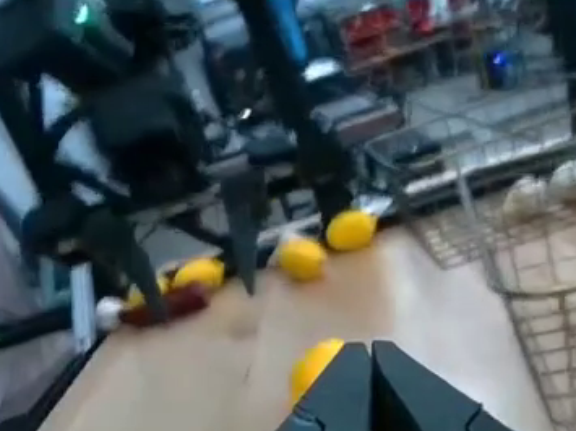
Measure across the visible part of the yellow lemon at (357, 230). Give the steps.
Physical size ≈ 6.4 cm
Endpoints: (326, 230), (375, 230)
Size in pixels = 375 − 326 = 49 px
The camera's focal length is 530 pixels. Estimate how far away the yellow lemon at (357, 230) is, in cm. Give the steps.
Distance from the camera = focal length × physical size ÷ size in pixels = 530 × 6.4 ÷ 49 = 69.2 cm
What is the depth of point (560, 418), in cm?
30.4
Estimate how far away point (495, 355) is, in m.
0.391
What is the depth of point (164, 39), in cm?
31.8
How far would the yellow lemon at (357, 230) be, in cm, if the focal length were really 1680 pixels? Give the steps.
Distance from the camera = focal length × physical size ÷ size in pixels = 1680 × 6.4 ÷ 49 = 219.4 cm
